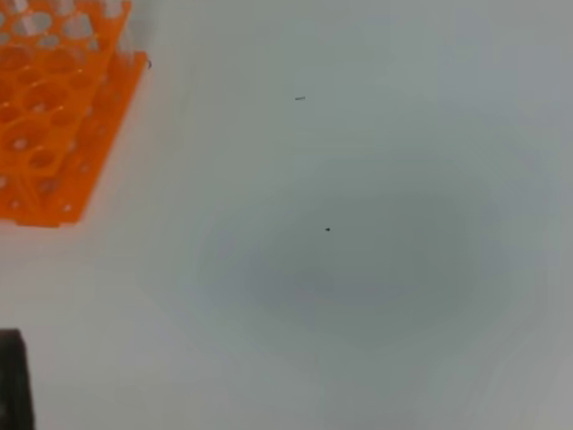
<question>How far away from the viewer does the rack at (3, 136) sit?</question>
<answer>462 mm</answer>
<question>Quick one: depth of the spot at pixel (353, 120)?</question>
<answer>527 mm</answer>
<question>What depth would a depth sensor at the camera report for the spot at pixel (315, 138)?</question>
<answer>519 mm</answer>
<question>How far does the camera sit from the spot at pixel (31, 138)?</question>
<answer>467 mm</answer>
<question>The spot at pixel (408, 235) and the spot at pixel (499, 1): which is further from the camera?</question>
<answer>the spot at pixel (499, 1)</answer>
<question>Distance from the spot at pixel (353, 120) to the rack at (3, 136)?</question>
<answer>230 mm</answer>
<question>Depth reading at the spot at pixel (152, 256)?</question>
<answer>467 mm</answer>
